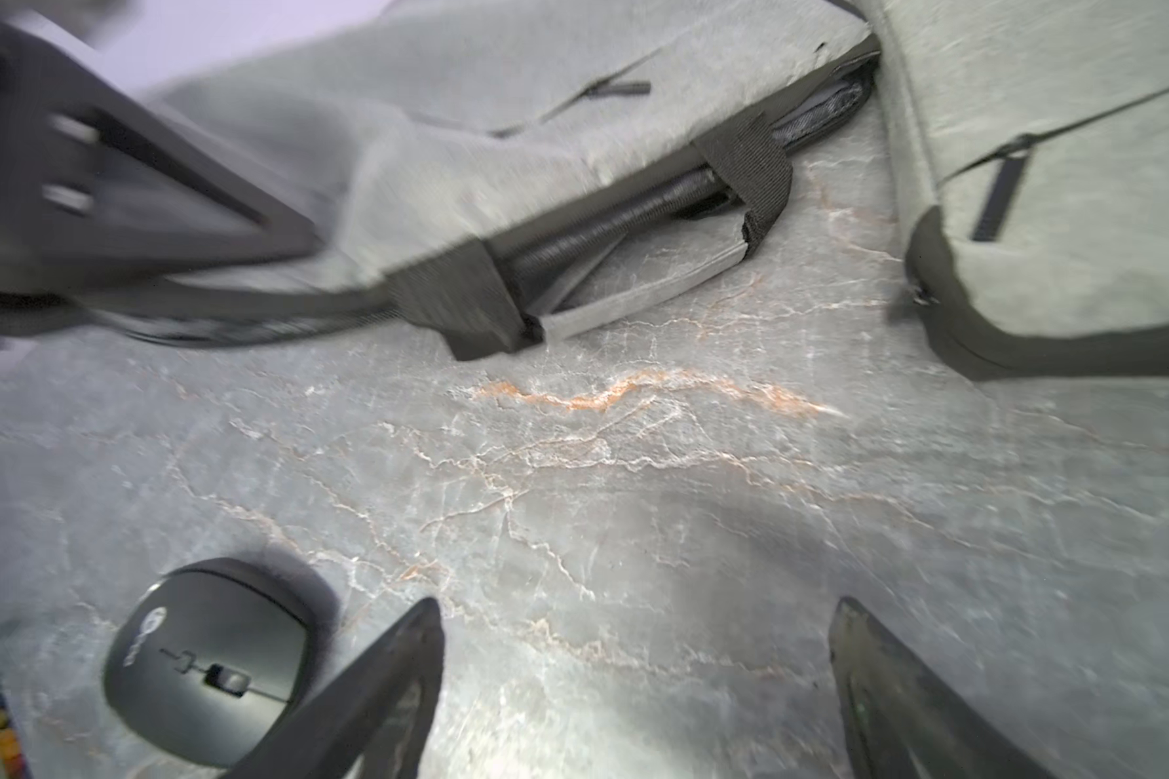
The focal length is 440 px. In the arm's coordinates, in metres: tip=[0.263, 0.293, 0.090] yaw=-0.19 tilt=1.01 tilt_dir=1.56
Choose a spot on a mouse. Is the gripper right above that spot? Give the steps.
Mouse: at (204, 660)
Going straight down, the gripper lands at: (686, 642)
Error right in the picture ≈ -0.198 m
Error up in the picture ≈ -0.008 m
Picture right, in the arm's axes = (cos(yaw), sin(yaw)) = (cos(-0.19), sin(-0.19)) = (0.982, -0.189)
Picture up, in the arm's axes = (-sin(yaw), cos(yaw)) = (0.189, 0.982)
Move = error right × picture right + error up × picture up = -0.198 × (0.982, -0.189) + (-0.008) × (0.189, 0.982) = (-0.196, 0.030) m
Target = tip + move = (0.263, 0.293) + (-0.196, 0.030) = (0.067, 0.323) m
Distance to move = √((-0.196)² + 0.030²) = 0.198 m
Lined up (within 0.02 m)? 0.198 ≥ 0.02, so no
